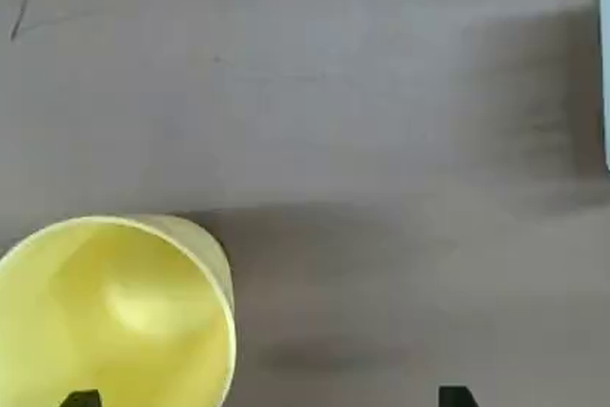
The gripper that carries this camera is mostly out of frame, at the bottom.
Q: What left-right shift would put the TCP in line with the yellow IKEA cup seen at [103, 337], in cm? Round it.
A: 7 centimeters left, roughly.
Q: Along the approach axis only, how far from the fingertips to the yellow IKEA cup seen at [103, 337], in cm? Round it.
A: 7 centimeters.
